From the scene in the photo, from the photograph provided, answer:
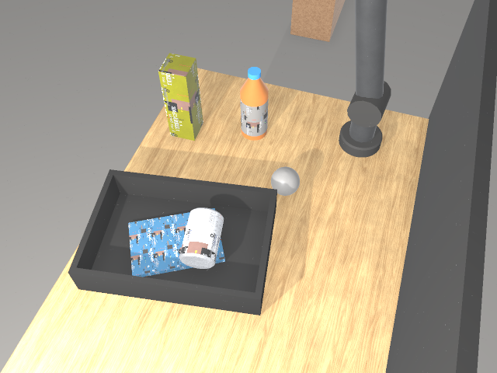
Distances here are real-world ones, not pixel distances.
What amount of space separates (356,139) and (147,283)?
60.5 centimetres

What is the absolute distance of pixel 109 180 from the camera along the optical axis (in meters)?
1.13

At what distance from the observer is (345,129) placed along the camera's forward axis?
1.27 meters

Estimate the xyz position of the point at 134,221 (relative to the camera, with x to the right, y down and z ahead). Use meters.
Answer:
(-0.257, 0.078, 1.151)

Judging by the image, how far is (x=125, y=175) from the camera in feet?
3.73

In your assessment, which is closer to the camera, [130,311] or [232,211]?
[130,311]

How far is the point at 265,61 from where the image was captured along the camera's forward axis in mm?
2876

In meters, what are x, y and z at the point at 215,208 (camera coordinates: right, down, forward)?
(-0.076, 0.051, 1.170)

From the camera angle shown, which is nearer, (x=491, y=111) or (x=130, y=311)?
(x=491, y=111)

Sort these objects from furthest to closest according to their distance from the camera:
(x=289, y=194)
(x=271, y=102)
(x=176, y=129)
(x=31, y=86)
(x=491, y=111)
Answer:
(x=31, y=86)
(x=271, y=102)
(x=176, y=129)
(x=289, y=194)
(x=491, y=111)

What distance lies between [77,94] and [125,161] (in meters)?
0.57

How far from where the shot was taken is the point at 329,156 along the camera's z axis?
1264mm

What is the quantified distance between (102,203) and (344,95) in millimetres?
1881

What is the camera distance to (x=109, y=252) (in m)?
1.10

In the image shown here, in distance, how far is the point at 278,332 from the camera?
39.25 inches

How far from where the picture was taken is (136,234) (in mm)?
1117

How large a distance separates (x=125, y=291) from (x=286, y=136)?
558 mm
